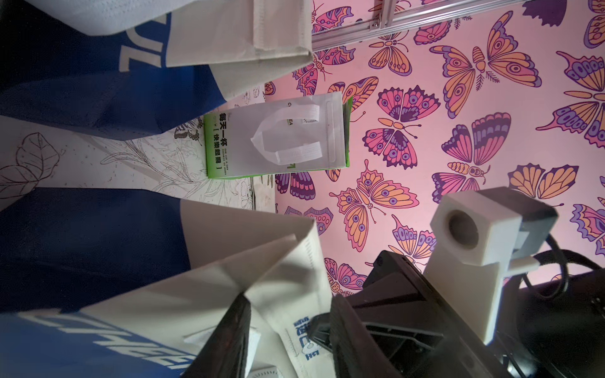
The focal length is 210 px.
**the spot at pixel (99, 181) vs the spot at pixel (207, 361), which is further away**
the spot at pixel (99, 181)

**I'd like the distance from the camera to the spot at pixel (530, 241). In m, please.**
0.109 meters

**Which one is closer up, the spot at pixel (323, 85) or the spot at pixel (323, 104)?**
the spot at pixel (323, 104)

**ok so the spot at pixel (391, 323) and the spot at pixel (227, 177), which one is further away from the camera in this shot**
the spot at pixel (227, 177)

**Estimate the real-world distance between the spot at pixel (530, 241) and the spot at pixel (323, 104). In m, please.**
0.299 meters

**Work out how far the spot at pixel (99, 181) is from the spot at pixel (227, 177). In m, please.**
0.193 meters

